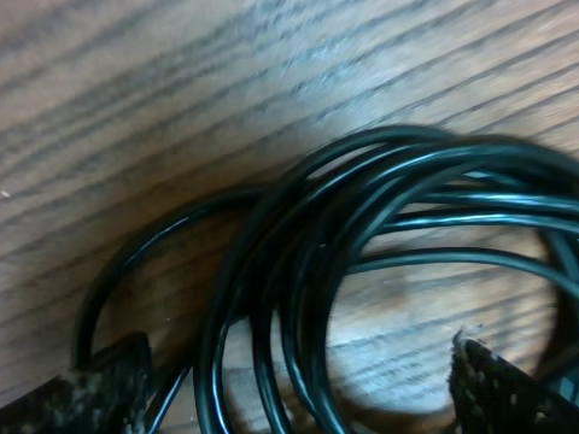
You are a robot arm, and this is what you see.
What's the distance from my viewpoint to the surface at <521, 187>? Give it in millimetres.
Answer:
around 103 mm
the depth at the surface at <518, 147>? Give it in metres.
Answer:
around 0.097 m
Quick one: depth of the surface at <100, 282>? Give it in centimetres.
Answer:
around 10.4 cm
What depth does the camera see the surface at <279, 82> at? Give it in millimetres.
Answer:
around 100 mm
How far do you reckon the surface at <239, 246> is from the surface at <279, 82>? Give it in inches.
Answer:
around 1.7 in
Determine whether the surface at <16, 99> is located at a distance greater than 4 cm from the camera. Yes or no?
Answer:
yes
